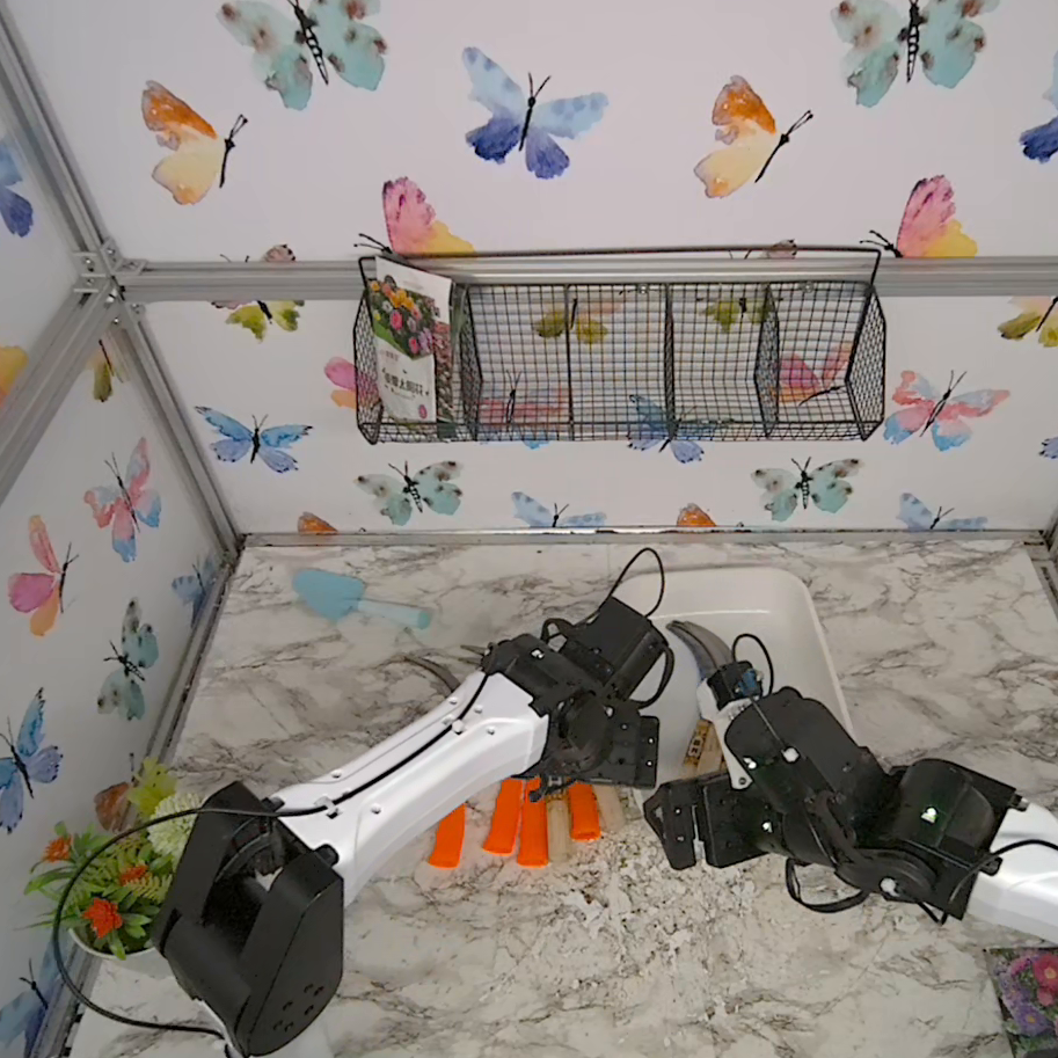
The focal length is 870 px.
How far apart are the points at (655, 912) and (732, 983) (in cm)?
10.1
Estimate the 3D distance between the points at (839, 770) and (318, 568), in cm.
86.6
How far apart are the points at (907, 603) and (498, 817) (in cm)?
61.1
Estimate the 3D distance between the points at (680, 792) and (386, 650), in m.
0.571
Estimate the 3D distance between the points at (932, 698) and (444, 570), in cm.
65.6
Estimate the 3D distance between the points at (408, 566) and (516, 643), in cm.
62.7
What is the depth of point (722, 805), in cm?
65.2
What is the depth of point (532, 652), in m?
0.619
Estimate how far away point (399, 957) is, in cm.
87.3
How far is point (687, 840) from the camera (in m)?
0.659
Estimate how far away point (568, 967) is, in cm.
86.4
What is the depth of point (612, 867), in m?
0.929
